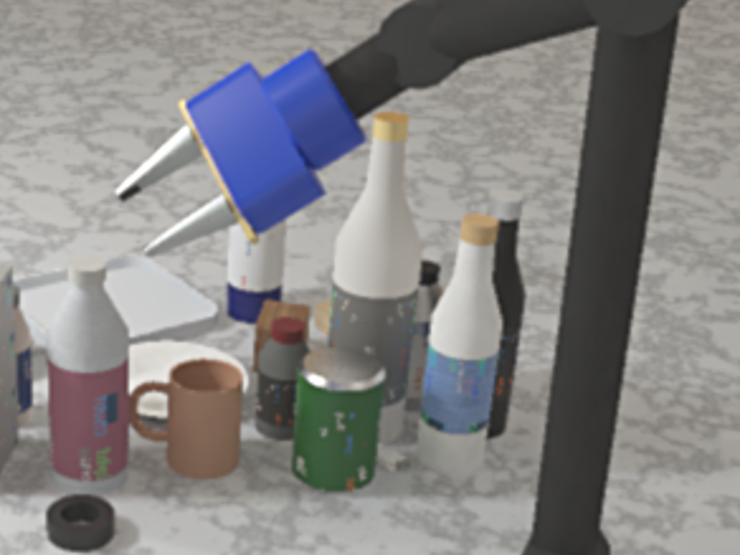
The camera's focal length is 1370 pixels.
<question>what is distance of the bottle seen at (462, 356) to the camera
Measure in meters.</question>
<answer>1.18</answer>
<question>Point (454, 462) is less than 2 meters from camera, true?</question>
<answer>Yes.</answer>
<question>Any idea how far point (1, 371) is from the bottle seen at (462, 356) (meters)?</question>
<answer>0.39</answer>
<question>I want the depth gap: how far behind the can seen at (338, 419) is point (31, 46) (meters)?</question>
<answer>1.26</answer>
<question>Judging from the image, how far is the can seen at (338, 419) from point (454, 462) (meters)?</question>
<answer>0.14</answer>
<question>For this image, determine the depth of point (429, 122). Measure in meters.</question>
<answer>2.16</answer>
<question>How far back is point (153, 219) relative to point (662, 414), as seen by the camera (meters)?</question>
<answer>0.35</answer>
